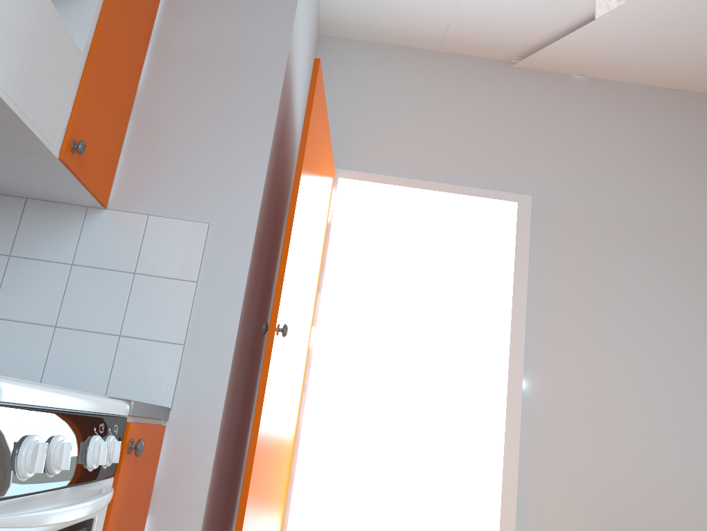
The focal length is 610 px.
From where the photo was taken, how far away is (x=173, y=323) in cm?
177

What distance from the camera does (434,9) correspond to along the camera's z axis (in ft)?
9.29

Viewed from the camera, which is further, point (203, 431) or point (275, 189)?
point (275, 189)

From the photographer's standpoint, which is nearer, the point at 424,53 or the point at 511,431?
the point at 511,431

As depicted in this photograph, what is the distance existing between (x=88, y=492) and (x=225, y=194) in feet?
3.22

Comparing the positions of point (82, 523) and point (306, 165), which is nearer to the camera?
point (82, 523)

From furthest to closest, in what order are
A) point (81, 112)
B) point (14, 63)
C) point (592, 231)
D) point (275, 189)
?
1. point (592, 231)
2. point (275, 189)
3. point (81, 112)
4. point (14, 63)

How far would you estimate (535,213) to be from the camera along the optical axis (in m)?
2.89

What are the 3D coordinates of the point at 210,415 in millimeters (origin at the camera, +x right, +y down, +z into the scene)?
(-346, 435, 1704)

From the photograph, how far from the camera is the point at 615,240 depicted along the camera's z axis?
286 cm

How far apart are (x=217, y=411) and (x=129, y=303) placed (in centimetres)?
41

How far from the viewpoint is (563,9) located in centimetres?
272

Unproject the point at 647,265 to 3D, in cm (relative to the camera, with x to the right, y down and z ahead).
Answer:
(144, 3, 283)

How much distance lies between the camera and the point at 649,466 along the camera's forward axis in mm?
2583

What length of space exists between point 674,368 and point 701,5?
1.54 metres

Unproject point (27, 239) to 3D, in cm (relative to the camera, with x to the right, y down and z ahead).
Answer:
(-92, -6, 182)

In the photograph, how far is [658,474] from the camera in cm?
258

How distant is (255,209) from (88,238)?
504 mm

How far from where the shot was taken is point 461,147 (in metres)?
2.97

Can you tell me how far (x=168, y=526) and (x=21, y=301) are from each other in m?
0.76

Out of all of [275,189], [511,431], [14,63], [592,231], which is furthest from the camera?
[592,231]

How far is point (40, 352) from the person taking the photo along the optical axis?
1731 mm

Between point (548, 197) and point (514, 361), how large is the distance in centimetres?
82
